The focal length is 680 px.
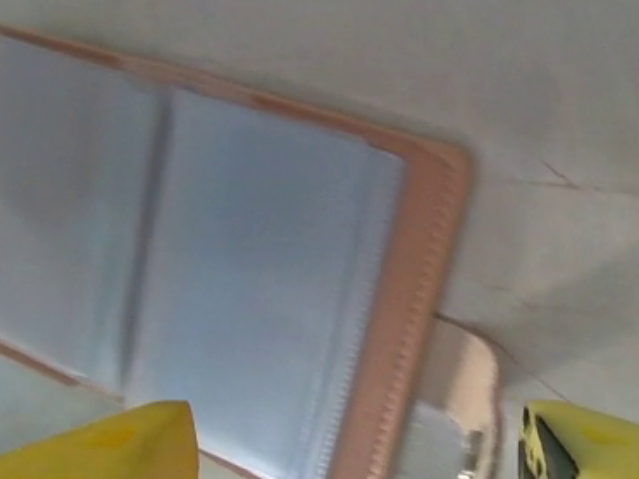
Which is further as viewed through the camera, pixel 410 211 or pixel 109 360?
pixel 109 360

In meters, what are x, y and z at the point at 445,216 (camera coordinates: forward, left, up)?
(0.157, -0.029, 0.006)

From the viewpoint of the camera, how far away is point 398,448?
0.576 feet

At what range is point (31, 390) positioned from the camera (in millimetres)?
238

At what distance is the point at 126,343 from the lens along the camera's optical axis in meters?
0.213

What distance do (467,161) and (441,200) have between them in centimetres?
1.1

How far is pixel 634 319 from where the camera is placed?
0.142m

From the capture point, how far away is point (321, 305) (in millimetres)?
178

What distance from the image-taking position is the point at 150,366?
210 mm

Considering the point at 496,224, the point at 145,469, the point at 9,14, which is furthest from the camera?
the point at 9,14

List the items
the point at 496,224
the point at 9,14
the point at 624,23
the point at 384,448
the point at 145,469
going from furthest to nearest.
the point at 9,14
the point at 384,448
the point at 496,224
the point at 624,23
the point at 145,469

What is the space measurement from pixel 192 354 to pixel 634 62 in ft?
0.460

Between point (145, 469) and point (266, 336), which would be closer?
point (145, 469)

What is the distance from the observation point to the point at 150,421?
8.6 cm

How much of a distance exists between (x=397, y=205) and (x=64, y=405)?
5.47 inches

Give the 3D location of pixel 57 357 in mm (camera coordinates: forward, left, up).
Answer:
(229, 86, -38)

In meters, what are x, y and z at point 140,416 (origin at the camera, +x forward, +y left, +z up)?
(0.088, 0.022, -0.022)

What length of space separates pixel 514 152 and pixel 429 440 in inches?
2.93

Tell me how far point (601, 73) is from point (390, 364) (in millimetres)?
85

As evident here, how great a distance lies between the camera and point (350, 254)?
0.171 meters

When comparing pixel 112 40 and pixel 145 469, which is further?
pixel 112 40

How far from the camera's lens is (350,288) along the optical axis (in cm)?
17.3
